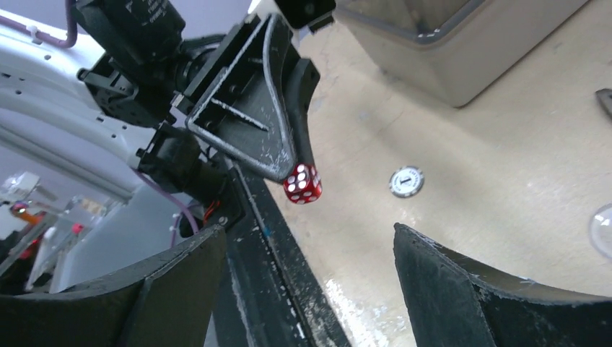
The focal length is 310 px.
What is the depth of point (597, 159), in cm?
26.1
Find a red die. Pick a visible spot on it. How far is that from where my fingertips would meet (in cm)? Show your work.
Where the fingertips would meet: at (307, 233), depth ≈ 14.8 cm
Red die: at (302, 183), depth ≈ 17.1 cm
Forward = object depth - fingertip depth = 17.1 - 14.8 = 2.3 cm
Right of the fingertips ≈ -0.3 cm
Down from the fingertips ≈ -2.3 cm
Distance = sqrt(forward^2 + right^2 + down^2) = sqrt(2.3^2 + (-0.3)^2 + (-2.3)^2) = 3.3 cm
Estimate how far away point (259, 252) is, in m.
0.431
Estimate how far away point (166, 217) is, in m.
0.623
